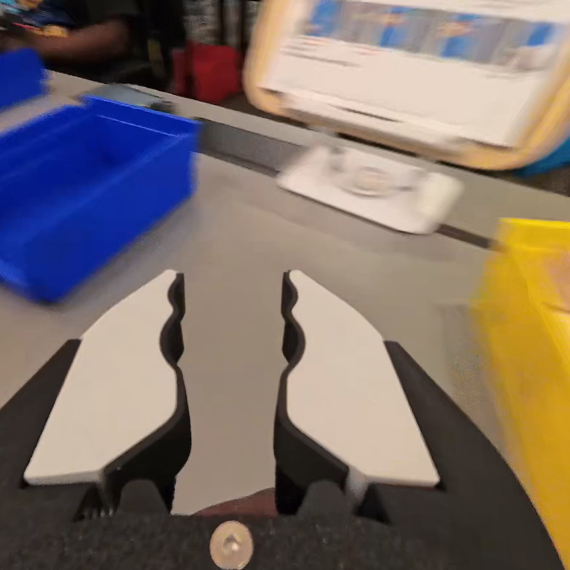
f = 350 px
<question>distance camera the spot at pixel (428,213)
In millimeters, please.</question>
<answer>Approximately 520 millimeters</answer>
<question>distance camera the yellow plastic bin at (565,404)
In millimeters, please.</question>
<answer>Approximately 247 millimeters</answer>
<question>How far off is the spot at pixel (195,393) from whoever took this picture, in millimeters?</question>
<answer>Approximately 307 millimeters</answer>
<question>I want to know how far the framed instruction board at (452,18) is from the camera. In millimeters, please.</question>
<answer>Approximately 379 millimeters</answer>
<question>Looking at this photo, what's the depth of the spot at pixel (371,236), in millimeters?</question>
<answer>Approximately 483 millimeters</answer>
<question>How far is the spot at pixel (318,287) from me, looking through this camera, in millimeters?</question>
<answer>Approximately 118 millimeters</answer>
